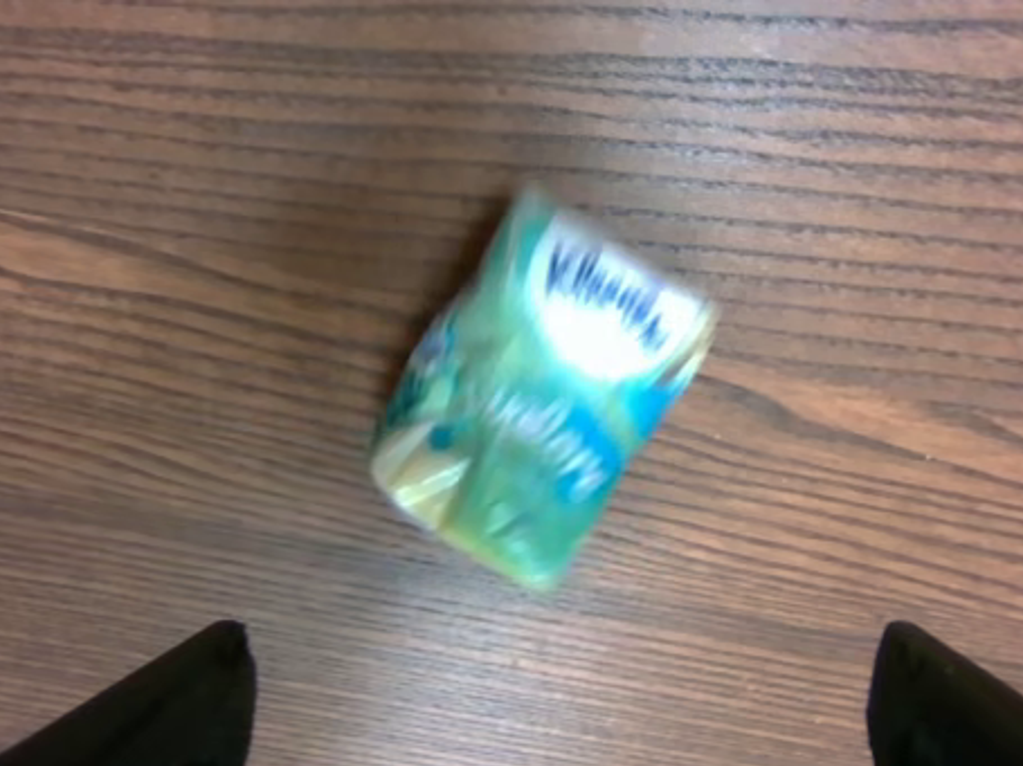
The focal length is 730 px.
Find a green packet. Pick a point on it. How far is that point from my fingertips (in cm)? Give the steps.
Where the fingertips would meet: pixel (525, 664), depth ≈ 9.5 cm
Green packet: pixel (558, 358), depth ≈ 15.0 cm
Forward = object depth − fingertip depth = 15.0 − 9.5 = 5.5 cm
Right of the fingertips ≈ 0.6 cm
Down from the fingertips ≈ -4.4 cm
Straight-line distance = √(forward² + right² + down²) = √(5.5² + 0.6² + (-4.4)²) = 7.1 cm
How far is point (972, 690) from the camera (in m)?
0.070
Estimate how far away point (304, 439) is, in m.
0.191
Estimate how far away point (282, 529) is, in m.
0.200
